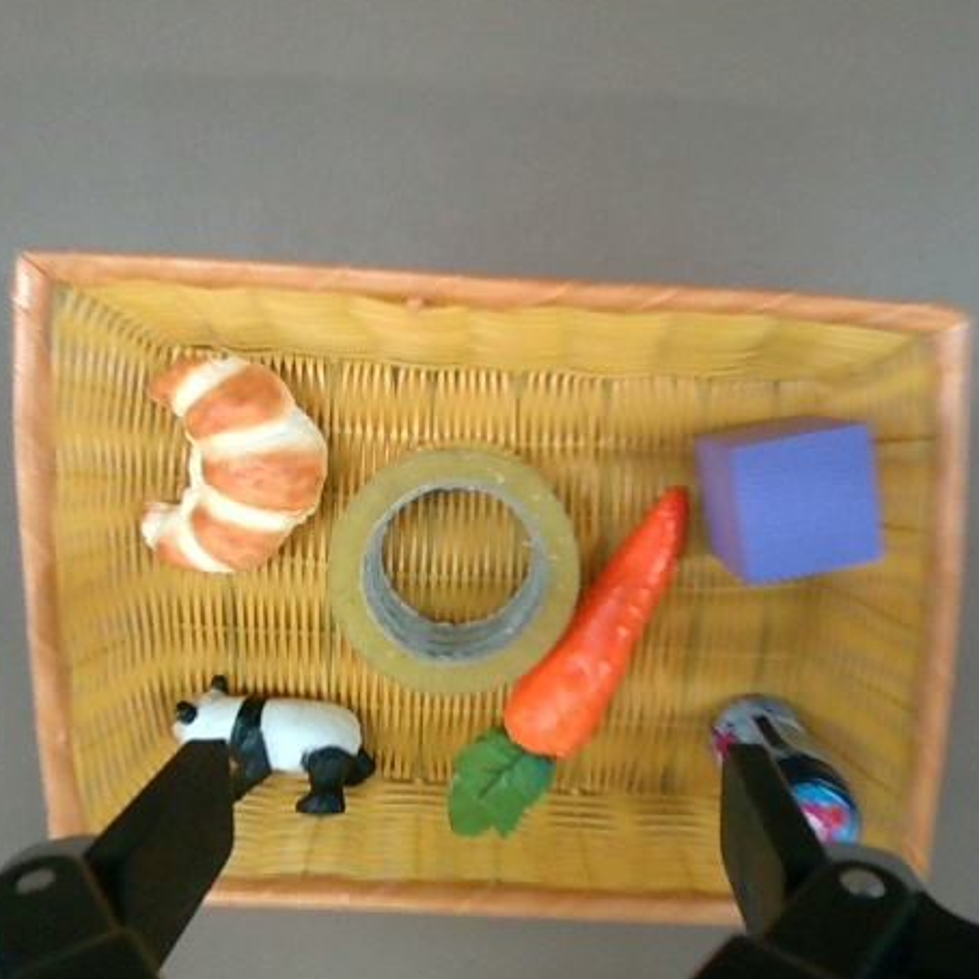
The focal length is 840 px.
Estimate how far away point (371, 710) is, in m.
0.428
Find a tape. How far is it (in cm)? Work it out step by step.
Position in the image: (354, 578)
Edge pixels: (328, 571), (578, 571)
Apparent span = 578 - 328 = 250 px
Physical span: about 11.0 cm
Depth = focal length * physical span / apparent span = 840 * 11.0 / 250 = 37.0 cm
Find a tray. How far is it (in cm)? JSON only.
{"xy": [477, 290], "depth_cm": 34.4}
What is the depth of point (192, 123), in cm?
39.1
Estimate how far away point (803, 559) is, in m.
0.358
